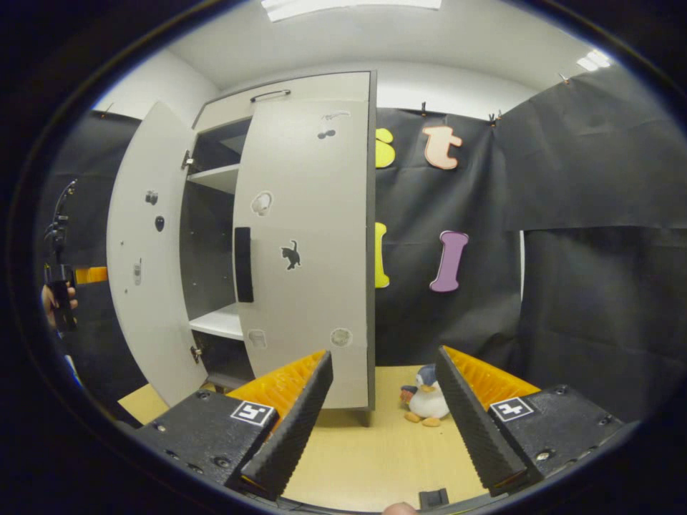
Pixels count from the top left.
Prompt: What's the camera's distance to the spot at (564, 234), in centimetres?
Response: Around 50 cm

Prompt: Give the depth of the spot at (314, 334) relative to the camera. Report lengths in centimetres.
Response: Around 45 cm

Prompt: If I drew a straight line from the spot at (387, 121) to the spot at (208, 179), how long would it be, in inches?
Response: Around 35 in

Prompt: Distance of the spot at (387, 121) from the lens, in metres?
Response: Around 0.95 m

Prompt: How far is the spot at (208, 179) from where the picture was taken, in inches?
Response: Around 20 in

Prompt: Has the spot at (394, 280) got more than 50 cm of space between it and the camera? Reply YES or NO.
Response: YES

